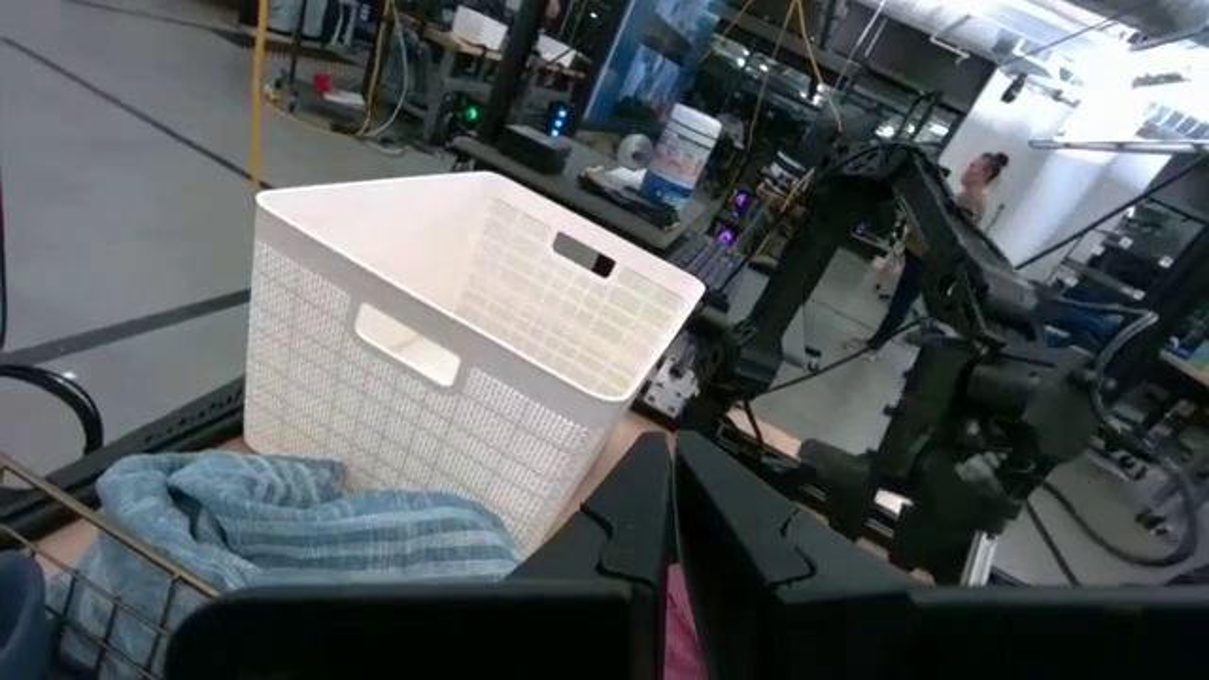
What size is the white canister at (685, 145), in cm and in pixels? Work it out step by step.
True span ≈ 18.4 cm
Edges: (660, 199), (700, 114)
Apparent span = √((700 - 660)² + (199 - 114)²) = 94 px
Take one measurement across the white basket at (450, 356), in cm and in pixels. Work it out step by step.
True span ≈ 27.6 cm
Edges: (255, 262), (622, 413)
Apparent span = √((622 - 255)² + (413 - 262)²) = 397 px
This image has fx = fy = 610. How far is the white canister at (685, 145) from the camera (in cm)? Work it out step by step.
Distance from the camera = focal length · true span / apparent span = 610 · 18.4 / 94 = 119.4 cm
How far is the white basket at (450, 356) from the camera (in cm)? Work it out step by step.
Distance from the camera = focal length · true span / apparent span = 610 · 27.6 / 397 = 42.4 cm
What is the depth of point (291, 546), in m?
0.31
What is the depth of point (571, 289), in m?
0.74
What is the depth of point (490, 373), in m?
0.39
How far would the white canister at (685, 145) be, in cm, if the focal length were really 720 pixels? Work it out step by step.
Distance from the camera = focal length · true span / apparent span = 720 · 18.4 / 94 = 140.9 cm
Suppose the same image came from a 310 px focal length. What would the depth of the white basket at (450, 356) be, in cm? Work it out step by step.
Distance from the camera = focal length · true span / apparent span = 310 · 27.6 / 397 = 21.6 cm
